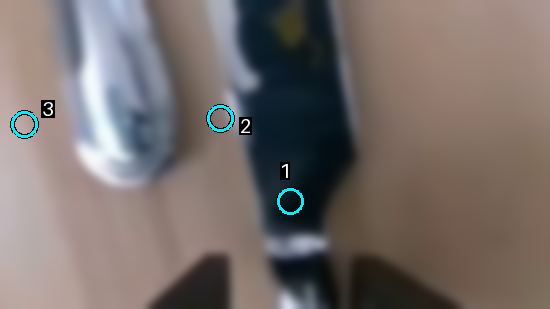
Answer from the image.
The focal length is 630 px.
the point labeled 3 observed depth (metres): 0.12
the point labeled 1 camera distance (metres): 0.10
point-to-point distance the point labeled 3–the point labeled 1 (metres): 0.06
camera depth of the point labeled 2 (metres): 0.11
